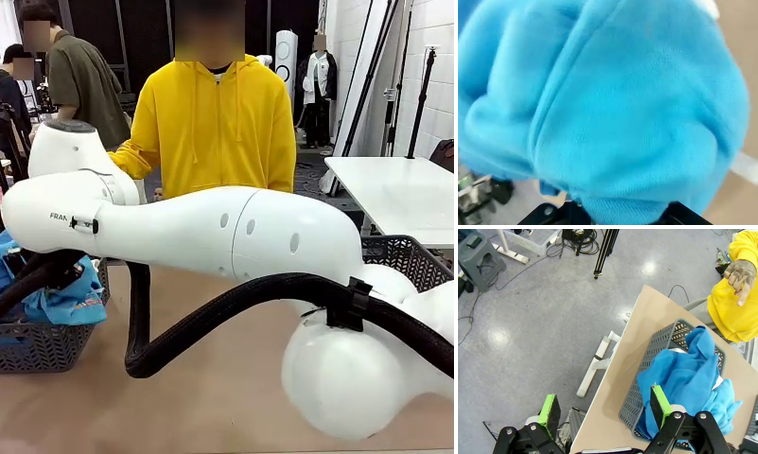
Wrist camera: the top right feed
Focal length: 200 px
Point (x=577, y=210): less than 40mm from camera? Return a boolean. False
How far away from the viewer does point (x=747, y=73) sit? About 8.7in
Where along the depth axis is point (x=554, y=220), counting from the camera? About 3.4in
